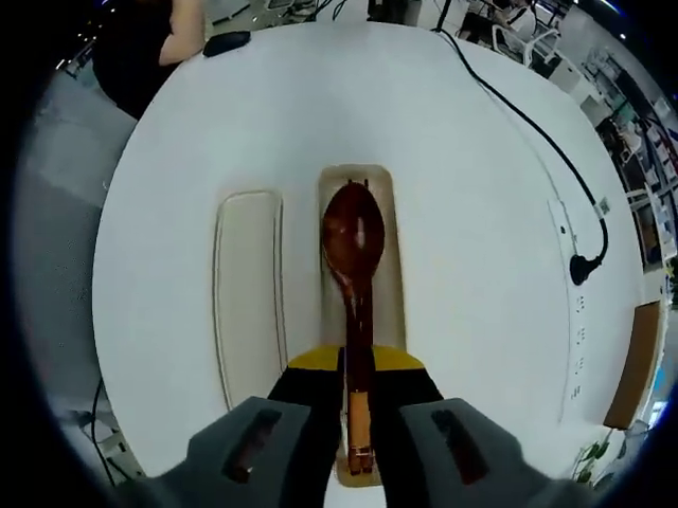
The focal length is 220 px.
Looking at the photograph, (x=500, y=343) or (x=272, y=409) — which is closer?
(x=272, y=409)

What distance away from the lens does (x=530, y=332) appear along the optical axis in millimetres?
145

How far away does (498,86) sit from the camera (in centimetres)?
24.6

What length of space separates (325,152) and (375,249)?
0.098 m

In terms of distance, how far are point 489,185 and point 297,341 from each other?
21.4 centimetres

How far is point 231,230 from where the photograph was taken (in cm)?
15.6

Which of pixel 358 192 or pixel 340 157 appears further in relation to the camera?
pixel 340 157

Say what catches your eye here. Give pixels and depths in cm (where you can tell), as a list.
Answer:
- black cable (551,141)
- power strip (580,307)
- mouse (228,42)
- open wooden cutlery case (390,287): 14.7 cm
- dark wooden spoon (355,250): 13.4 cm

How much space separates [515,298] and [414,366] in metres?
0.137

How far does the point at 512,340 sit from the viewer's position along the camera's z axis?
144mm

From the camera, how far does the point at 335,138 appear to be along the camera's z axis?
0.602 feet

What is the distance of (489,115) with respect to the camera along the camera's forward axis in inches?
8.40

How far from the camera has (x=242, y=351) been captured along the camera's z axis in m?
0.133

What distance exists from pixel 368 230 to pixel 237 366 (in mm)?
134

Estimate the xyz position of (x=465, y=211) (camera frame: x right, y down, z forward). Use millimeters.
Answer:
(98, -30, 171)

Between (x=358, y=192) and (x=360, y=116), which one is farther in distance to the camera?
(x=360, y=116)

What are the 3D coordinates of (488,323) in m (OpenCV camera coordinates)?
(0.111, 0.061, 0.147)

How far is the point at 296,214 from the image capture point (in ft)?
0.531
